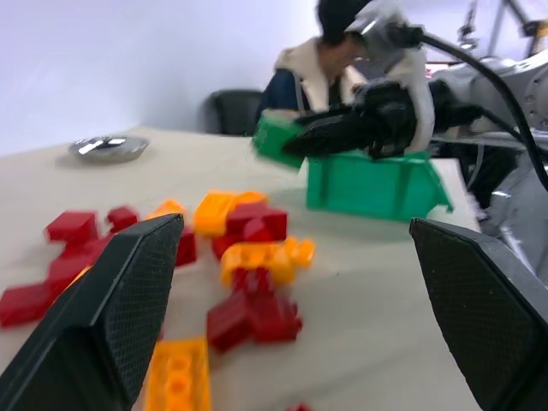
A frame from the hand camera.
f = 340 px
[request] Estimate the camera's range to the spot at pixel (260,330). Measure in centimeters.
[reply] About 23 centimeters from the camera.
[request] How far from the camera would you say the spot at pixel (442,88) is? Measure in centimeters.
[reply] Roughly 31 centimeters.
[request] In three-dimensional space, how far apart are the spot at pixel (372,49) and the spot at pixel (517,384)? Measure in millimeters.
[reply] Straight line: 272 millimeters.
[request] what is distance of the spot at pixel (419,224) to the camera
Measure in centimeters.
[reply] That's 10 centimeters.
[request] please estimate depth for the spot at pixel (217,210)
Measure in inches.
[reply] 14 inches from the camera.
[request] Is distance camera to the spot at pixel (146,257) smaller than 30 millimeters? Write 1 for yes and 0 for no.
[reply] 0
